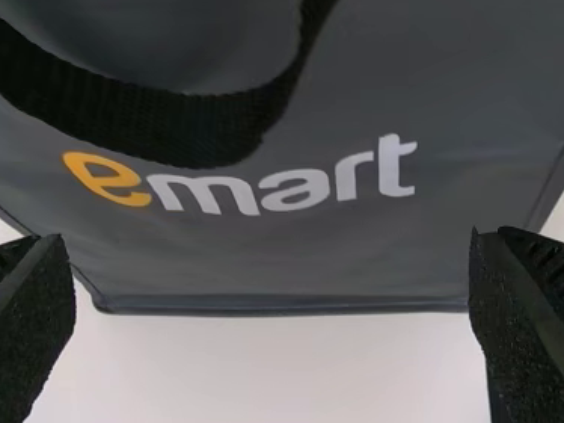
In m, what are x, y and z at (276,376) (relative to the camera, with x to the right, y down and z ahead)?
(-0.003, 0.115, 0.415)

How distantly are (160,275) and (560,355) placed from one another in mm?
321

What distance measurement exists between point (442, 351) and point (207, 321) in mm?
170

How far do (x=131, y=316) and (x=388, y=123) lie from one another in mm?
295

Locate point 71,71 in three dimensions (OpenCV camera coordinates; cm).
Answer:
(-6.7, -4.5, 19.4)

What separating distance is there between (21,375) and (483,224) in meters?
0.246

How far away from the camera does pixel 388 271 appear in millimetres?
356

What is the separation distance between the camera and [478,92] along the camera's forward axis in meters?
0.208

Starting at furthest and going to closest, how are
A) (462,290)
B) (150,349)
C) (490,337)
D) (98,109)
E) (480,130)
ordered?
1. (150,349)
2. (462,290)
3. (480,130)
4. (98,109)
5. (490,337)

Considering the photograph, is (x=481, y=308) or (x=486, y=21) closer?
(x=481, y=308)

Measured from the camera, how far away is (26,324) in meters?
0.100

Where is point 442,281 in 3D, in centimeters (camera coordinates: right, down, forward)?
(10.4, 4.5, 37.8)

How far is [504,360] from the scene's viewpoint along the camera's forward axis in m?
0.097

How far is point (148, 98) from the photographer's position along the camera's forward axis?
197 millimetres

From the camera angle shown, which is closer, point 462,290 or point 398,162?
point 398,162

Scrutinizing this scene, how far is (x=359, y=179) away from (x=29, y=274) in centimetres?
16.7

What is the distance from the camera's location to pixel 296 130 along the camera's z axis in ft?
0.712

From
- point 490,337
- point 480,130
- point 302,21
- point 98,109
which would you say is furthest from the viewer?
point 480,130

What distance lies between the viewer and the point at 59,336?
0.374 feet

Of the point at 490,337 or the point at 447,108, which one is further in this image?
the point at 447,108

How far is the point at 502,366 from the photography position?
0.099 m

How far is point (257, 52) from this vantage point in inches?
7.23

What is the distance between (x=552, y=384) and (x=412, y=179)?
0.587 feet
